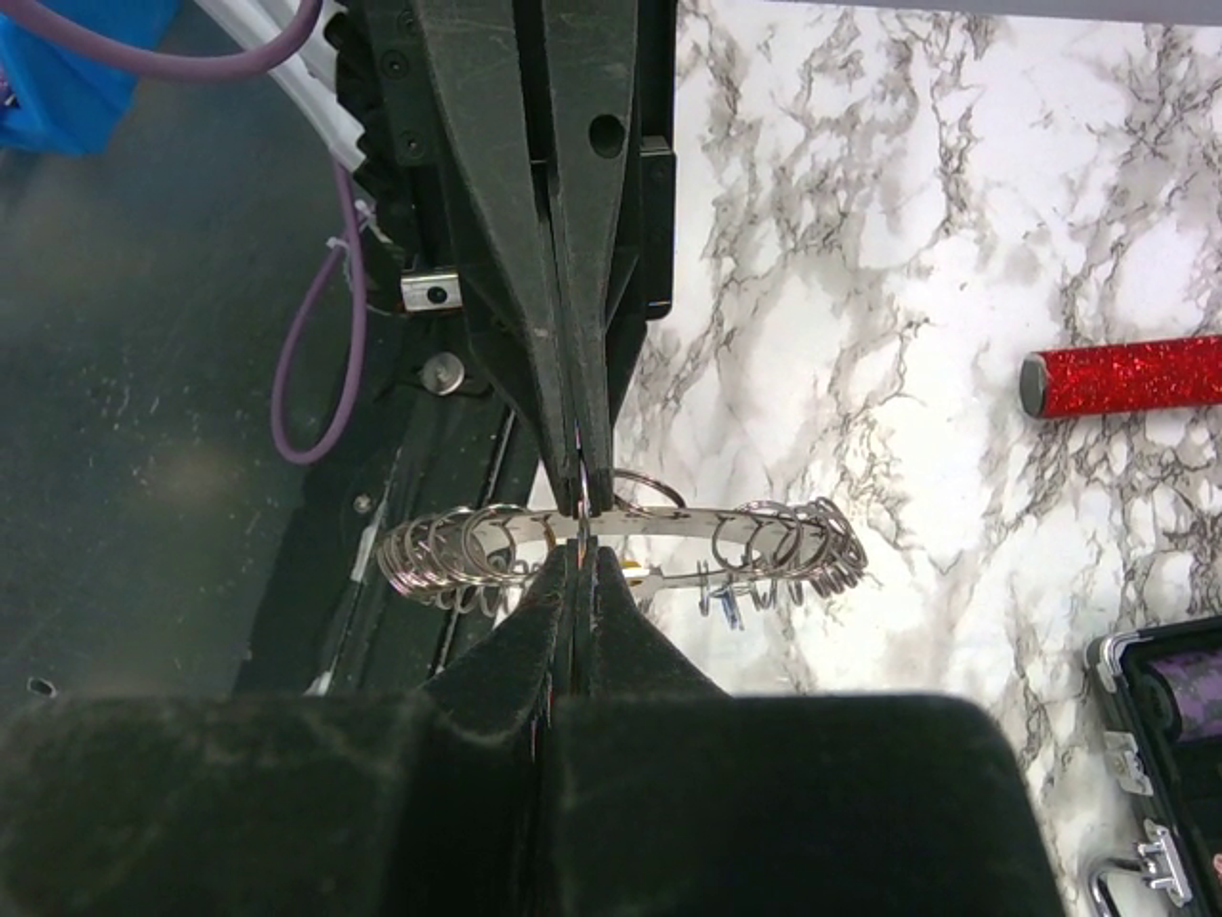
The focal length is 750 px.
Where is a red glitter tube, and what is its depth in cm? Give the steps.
Position in the image: (1156, 373)
Edges: (1119, 347), (1124, 412)
Apparent span = sqrt((1124 - 1119)^2 + (412 - 347)^2) = 65 px
Physical span ≈ 3.6 cm
Distance = focal length * physical span / apparent span = 750 * 3.6 / 65 = 41.5 cm
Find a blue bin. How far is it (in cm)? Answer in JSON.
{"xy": [69, 100], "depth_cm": 57.3}
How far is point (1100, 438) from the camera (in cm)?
43.2
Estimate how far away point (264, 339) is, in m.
0.540
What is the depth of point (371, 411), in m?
0.509
